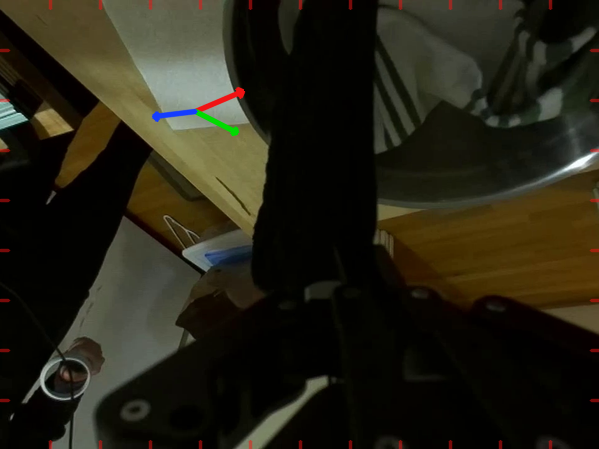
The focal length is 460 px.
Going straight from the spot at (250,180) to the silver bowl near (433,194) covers 27 centimetres.
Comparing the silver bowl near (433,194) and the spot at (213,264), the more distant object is the spot at (213,264).
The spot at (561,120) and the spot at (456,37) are 11 centimetres apart.
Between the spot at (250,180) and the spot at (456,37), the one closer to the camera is the spot at (456,37).
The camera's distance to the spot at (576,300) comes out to 230 centimetres.
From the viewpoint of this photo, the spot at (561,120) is 33 centimetres away.
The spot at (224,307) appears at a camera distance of 199 centimetres.
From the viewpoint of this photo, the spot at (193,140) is 53 centimetres away.
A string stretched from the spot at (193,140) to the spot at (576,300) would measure 234 centimetres.
